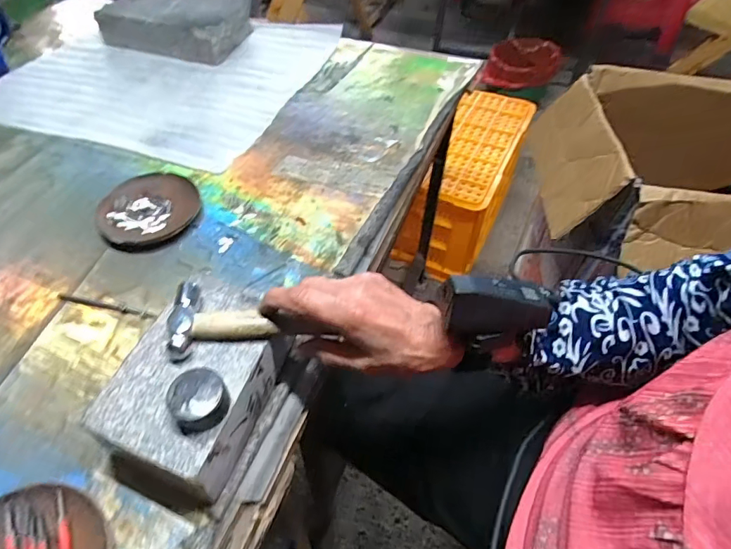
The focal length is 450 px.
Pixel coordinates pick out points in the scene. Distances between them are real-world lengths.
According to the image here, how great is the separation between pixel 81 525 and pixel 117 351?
0.478ft

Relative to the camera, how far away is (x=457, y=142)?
112.9cm

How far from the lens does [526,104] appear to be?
1.232 meters

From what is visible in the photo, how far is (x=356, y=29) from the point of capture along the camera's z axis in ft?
7.336

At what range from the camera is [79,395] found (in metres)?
0.371

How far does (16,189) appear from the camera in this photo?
1.778ft

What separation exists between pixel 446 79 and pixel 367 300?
531 mm

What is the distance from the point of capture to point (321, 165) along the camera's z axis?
58.0cm

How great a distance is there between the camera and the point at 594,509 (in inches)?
10.06

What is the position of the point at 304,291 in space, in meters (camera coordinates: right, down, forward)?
(-0.044, 0.012, 0.318)

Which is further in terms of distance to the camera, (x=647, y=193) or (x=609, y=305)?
(x=647, y=193)

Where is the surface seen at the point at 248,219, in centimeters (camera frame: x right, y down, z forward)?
(-13.8, -6.4, 51.2)

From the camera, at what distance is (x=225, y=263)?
1.542 feet

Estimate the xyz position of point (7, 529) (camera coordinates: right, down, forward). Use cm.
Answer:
(-24.8, 17.6, 29.3)

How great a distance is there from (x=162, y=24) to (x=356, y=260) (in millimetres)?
592

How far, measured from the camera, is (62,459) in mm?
332

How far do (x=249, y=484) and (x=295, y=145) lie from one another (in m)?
0.431

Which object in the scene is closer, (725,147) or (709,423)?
(709,423)

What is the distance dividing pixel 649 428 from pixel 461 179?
84.4cm

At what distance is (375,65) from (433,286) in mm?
593

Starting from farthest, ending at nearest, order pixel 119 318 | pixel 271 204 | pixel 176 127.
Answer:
pixel 176 127
pixel 271 204
pixel 119 318

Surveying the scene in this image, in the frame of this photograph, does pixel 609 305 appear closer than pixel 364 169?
Yes

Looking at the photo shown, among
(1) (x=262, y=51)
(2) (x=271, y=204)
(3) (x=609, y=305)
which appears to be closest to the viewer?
(3) (x=609, y=305)
